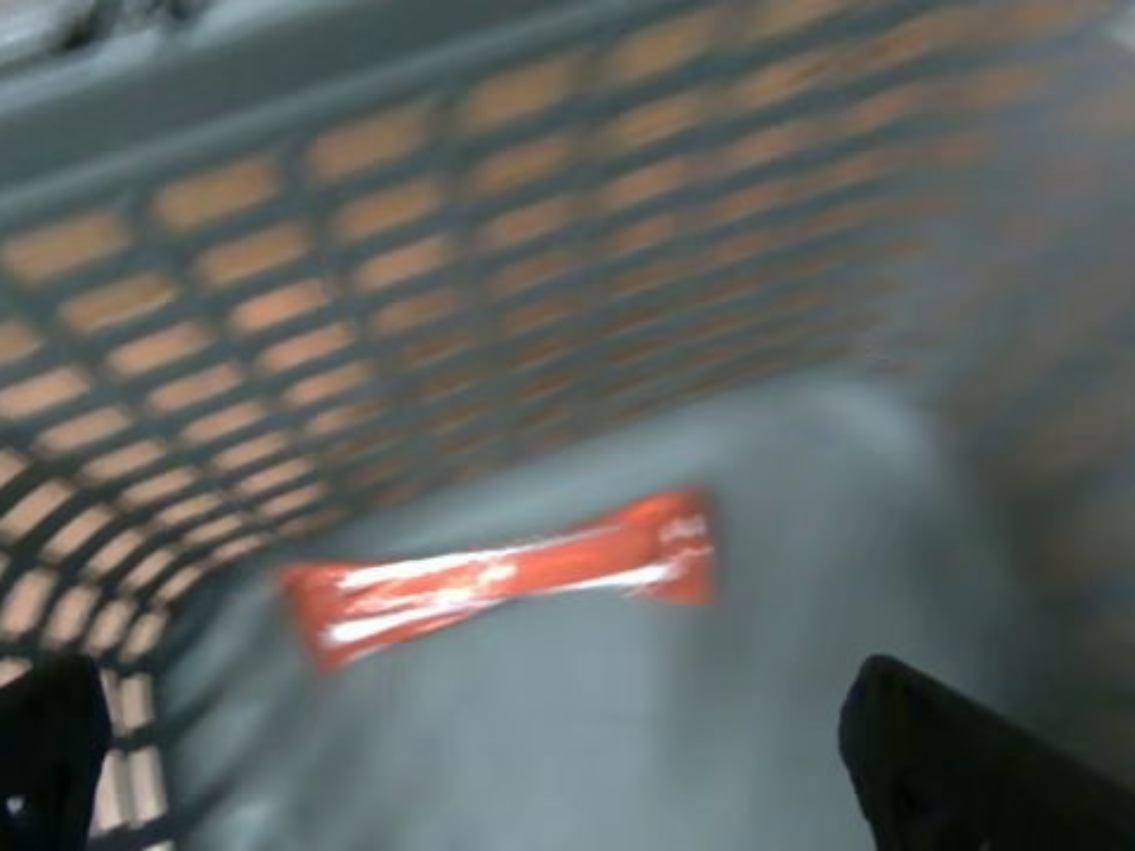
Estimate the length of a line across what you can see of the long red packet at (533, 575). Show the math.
Physical size ≈ 18.6 cm
Edges: (295, 618), (712, 543)
Size in pixels = √((712 − 295)² + (618 − 543)²) = 424 px
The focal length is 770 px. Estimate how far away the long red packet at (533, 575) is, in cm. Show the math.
Depth = focal length × physical size ÷ size in pixels = 770 × 18.6 ÷ 424 = 33.8 cm
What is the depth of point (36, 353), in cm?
19.6
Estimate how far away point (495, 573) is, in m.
0.33
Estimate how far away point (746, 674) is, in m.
0.31
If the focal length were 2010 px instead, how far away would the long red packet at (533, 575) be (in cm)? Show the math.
Depth = focal length × physical size ÷ size in pixels = 2010 × 18.6 ÷ 424 = 88.2 cm
